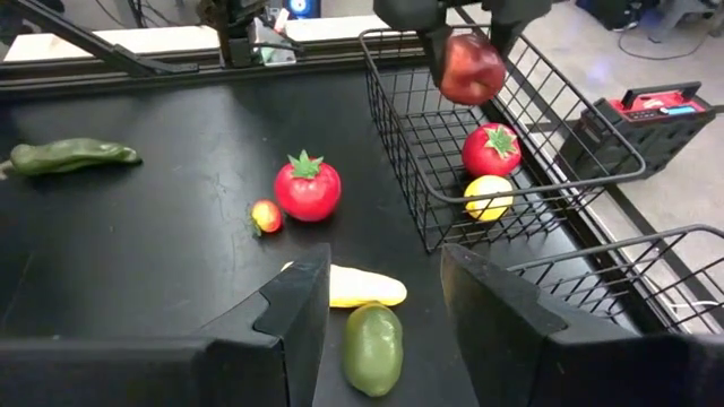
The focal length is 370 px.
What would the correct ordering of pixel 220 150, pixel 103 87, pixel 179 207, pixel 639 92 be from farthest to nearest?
pixel 639 92 > pixel 103 87 > pixel 220 150 > pixel 179 207

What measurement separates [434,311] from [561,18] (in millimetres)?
3122

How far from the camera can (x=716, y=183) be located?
1.766m

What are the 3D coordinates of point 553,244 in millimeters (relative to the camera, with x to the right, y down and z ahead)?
(226, 51, 426)

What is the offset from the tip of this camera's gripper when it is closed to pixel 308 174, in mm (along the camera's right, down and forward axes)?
(-64, -45, 269)

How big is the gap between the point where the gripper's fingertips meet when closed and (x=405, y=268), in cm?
29.1

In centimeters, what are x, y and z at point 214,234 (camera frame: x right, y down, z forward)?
(-15.9, 3.7, 40.1)

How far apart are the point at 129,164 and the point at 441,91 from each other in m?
0.385

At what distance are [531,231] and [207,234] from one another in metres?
0.372

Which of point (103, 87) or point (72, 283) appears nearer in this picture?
point (72, 283)

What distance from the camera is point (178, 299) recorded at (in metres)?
0.353

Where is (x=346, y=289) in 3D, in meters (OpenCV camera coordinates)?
(-0.012, 0.082, 0.338)

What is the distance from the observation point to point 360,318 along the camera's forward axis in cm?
31.3

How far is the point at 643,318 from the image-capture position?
370 millimetres

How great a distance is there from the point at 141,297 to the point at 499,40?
1.442 feet

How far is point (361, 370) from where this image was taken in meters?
0.289

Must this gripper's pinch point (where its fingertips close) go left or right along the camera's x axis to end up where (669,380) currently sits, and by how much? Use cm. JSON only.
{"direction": "right", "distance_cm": 2.2}

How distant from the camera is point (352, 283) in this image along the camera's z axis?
34.2cm

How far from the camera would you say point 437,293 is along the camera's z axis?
1.239ft

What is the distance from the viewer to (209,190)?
0.438m

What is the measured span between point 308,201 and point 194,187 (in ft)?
0.527

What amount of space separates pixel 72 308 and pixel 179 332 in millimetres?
105

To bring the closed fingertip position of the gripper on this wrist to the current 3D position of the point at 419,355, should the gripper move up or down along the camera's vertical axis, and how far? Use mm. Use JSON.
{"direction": "down", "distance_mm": 124}

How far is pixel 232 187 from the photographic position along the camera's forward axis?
444 mm

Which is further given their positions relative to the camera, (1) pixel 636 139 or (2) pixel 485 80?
(1) pixel 636 139

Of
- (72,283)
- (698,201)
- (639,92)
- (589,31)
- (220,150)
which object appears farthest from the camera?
(589,31)

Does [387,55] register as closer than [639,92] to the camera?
Yes
